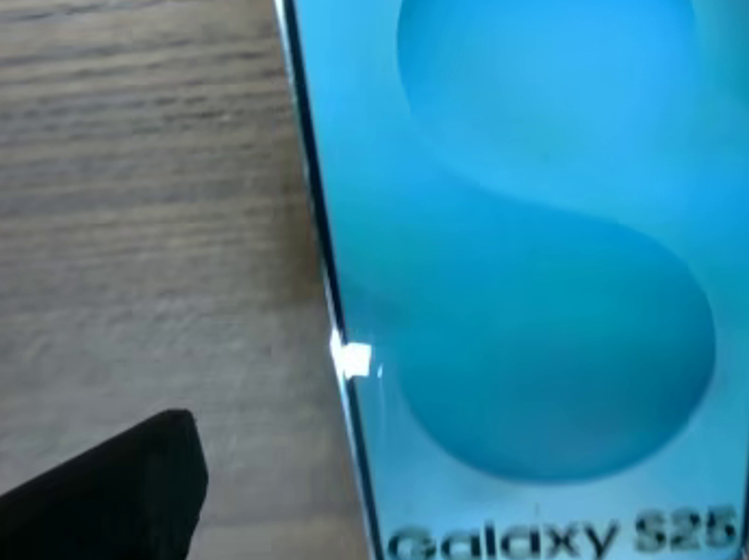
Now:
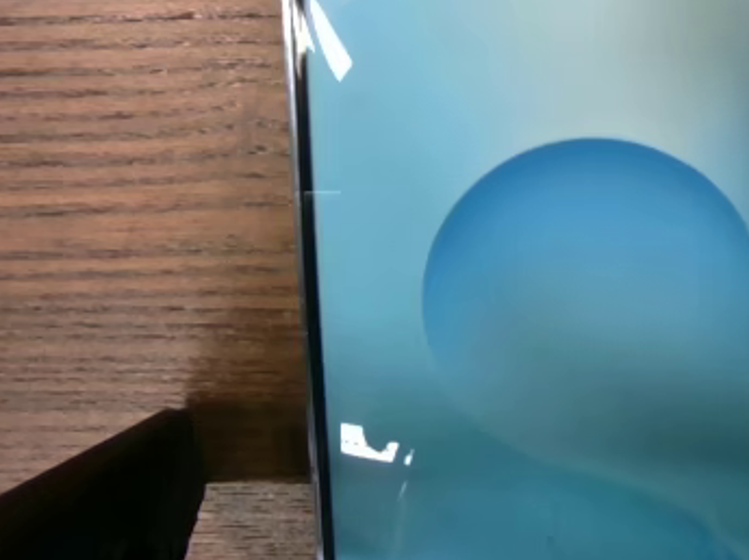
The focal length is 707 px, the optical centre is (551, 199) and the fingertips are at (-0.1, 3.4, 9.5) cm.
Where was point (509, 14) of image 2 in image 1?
out of view
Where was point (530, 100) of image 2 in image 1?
out of view
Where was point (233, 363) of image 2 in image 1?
[229, 149]
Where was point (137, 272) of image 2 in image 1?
[128, 68]
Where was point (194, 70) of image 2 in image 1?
out of view
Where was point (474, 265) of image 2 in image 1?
[440, 23]
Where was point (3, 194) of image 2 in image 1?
out of view
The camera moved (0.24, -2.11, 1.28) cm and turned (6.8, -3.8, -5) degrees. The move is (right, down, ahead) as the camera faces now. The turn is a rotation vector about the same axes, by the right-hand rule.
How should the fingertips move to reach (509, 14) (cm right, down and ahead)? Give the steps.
Match in image 1: out of view, so can't triangulate
Estimated depth ≈ 8.1 cm
Right of the camera = (x - centre x) · depth / focal length = (509 - 551) · 8.1 / 707 = -0.5 cm
Down from the camera = (y - centre y) · depth / focal length = (14 - 199) · 8.1 / 707 = -2.1 cm
Offset = (right, down, depth) - fingertips = (-0.5, -2.1, 8.1) - (-0.1, 3.4, 9.5) = (-0.4, -5.5, -1.4) cm
Is that point where the fingertips would close? no
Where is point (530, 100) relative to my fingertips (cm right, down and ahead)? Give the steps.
Match in image 1: out of view, so can't triangulate
Estimated depth ≈ 8.3 cm
Right of the camera = (x - centre x) · depth / focal length = (530 - 551) · 8.3 / 707 = -0.2 cm
Down from the camera = (y - centre y) · depth / focal length = (100 - 199) · 8.3 / 707 = -1.2 cm
Offset = (right, down, depth) - fingertips = (-0.2, -1.2, 8.3) - (-0.1, 3.4, 9.5) = (-0.1, -4.6, -1.2) cm
Is that point where the fingertips would close? no
